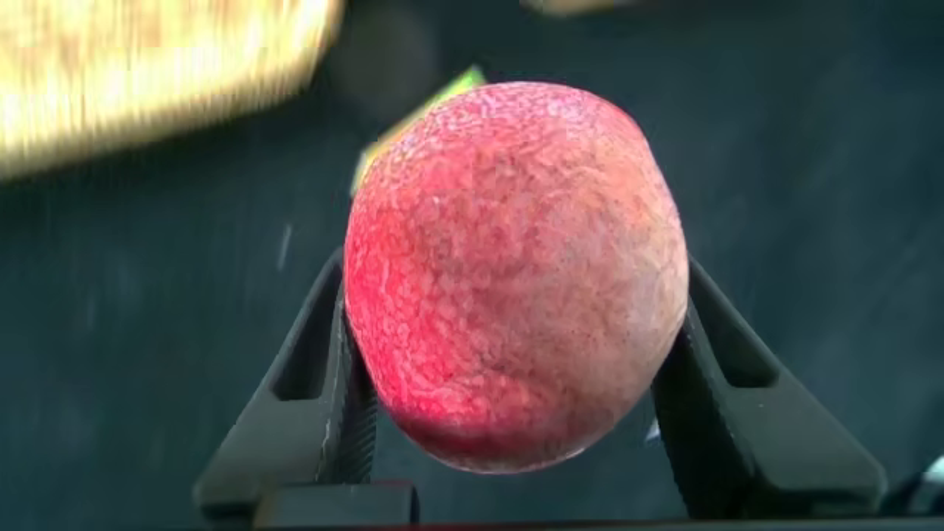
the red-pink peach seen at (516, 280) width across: 5.4 centimeters
